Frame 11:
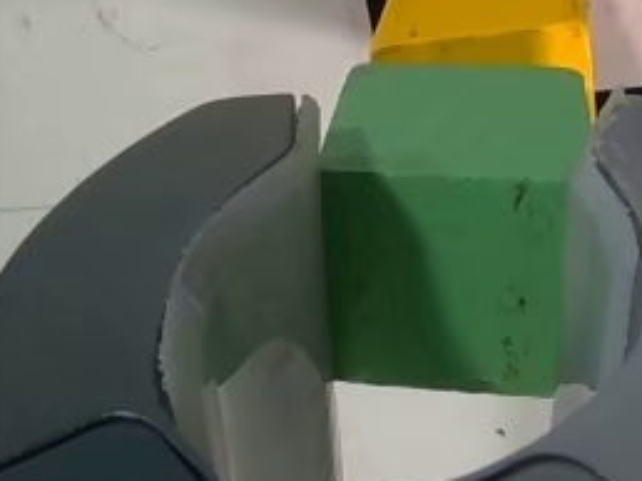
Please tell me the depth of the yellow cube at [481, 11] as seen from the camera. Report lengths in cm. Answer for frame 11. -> The camera is 18.5 centimetres from the yellow cube at [481, 11].
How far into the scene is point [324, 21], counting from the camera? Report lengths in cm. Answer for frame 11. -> Somewhere near 26.5 centimetres.
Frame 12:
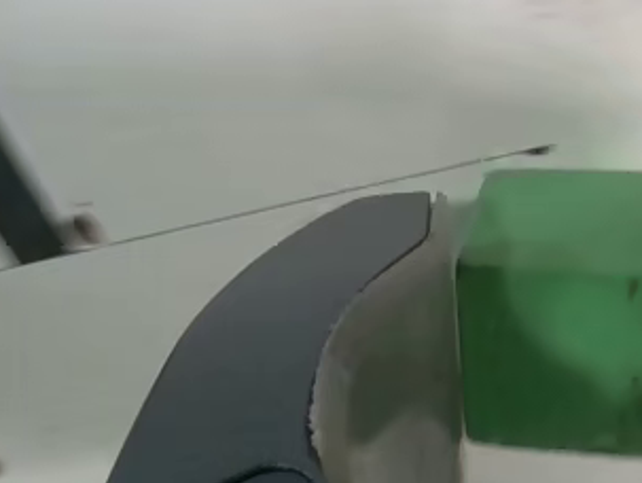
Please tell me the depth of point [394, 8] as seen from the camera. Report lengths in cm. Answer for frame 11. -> About 19.4 centimetres.
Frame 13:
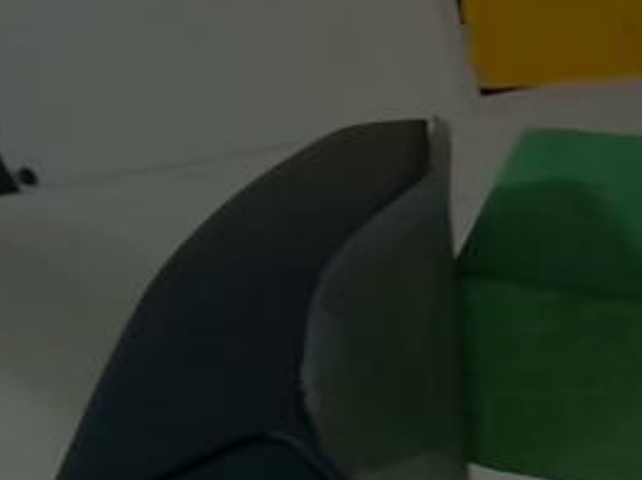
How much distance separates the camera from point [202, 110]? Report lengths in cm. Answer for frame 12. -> Roughly 18.3 centimetres from the viewpoint.
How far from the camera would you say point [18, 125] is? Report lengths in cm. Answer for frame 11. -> 30.4 centimetres.
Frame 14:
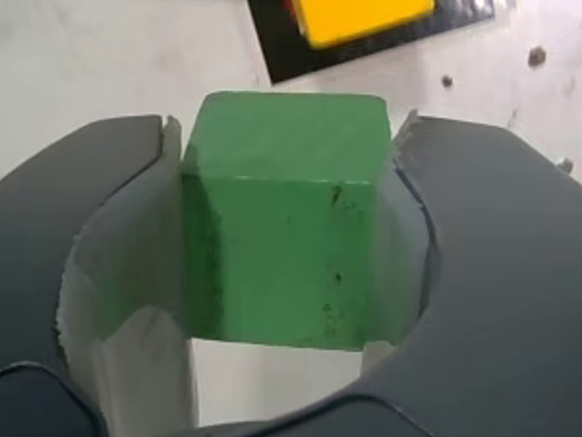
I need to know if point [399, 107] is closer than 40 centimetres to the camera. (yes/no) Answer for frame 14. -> Yes.
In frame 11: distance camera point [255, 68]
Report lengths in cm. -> 27.8 centimetres, roughly.
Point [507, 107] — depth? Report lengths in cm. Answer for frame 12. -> 16.0 centimetres or so.
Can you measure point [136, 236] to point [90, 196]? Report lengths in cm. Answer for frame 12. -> The distance is about 1.4 centimetres.
